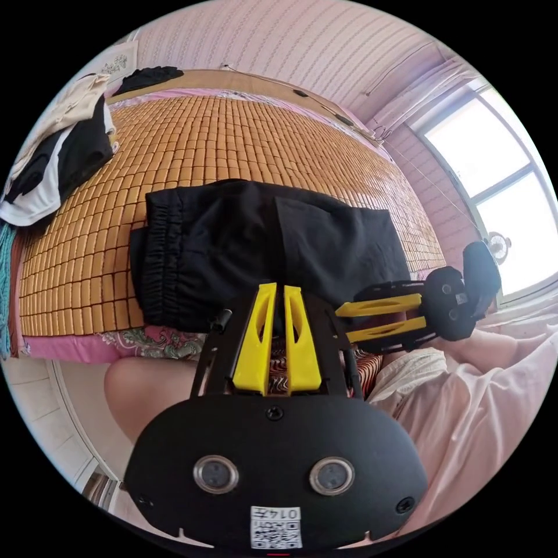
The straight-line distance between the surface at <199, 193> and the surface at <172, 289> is 160mm.
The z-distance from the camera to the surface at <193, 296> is 195mm.
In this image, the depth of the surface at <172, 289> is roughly 186mm.
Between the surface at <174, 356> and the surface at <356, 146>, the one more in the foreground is the surface at <174, 356>.
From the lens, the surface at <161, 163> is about 252mm away.
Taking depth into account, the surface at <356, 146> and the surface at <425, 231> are 696mm apart.
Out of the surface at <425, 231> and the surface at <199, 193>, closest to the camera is the surface at <199, 193>.
